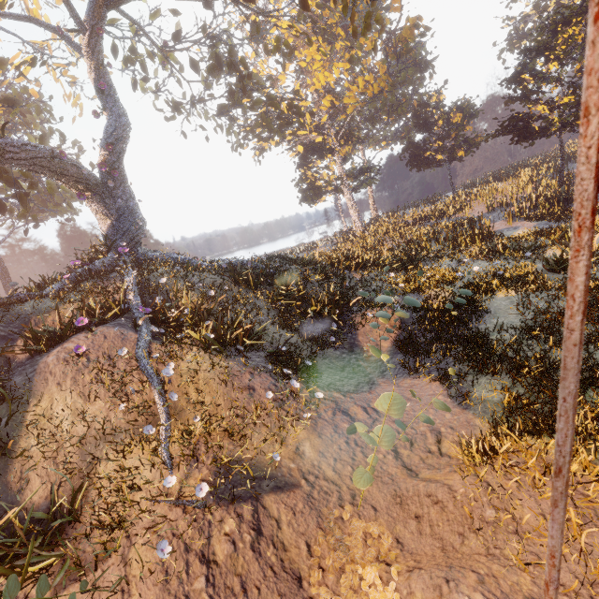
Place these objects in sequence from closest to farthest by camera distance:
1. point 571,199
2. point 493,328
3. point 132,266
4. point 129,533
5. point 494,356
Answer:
point 129,533, point 494,356, point 493,328, point 132,266, point 571,199

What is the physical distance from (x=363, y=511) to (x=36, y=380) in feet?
25.4

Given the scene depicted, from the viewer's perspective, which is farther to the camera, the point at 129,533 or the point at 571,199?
the point at 571,199

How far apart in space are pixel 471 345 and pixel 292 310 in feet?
20.8

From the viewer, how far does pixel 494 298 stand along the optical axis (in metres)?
11.3

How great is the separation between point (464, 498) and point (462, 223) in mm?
24577

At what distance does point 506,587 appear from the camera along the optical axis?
366 cm

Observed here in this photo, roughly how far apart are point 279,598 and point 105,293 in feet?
34.2

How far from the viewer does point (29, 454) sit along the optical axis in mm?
6492

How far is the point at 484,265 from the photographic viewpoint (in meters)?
14.6

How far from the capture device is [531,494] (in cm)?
445

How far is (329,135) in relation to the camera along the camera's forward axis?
3244 cm

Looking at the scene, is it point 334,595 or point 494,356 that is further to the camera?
point 494,356

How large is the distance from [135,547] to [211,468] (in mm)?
1468

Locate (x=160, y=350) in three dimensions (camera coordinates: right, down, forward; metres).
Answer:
(-3.62, 1.33, 7.80)

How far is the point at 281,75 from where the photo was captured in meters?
26.9

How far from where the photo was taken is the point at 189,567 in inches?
179

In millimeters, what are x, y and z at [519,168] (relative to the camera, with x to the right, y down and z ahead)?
(25160, -15010, 34188)

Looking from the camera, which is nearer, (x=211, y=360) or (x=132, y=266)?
(x=211, y=360)

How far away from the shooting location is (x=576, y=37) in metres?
19.0

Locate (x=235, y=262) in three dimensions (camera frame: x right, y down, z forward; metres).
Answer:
(-2.92, -1.68, 13.65)

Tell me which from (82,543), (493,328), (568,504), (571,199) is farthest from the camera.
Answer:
(571,199)

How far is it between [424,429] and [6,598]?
287 inches
